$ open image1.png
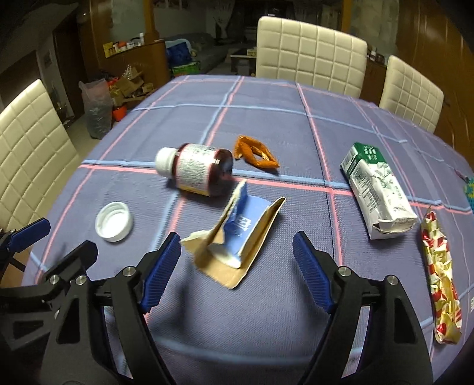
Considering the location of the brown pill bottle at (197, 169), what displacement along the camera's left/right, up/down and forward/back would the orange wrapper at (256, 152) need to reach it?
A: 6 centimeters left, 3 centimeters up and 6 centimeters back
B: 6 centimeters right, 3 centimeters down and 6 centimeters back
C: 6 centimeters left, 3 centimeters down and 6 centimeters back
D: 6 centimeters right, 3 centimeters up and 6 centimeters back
C
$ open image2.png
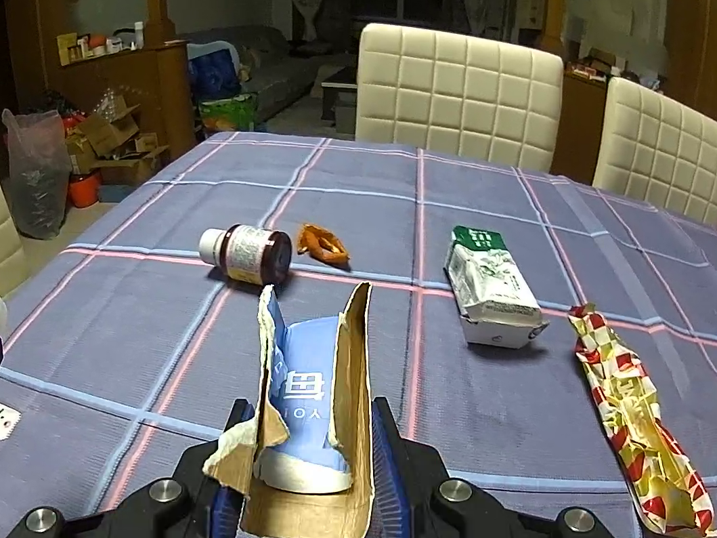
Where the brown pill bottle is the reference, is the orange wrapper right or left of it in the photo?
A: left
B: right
B
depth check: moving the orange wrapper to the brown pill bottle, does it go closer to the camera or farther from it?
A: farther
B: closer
A
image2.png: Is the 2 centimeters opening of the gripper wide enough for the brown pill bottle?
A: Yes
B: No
B
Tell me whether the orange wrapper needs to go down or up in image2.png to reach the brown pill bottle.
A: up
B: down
A
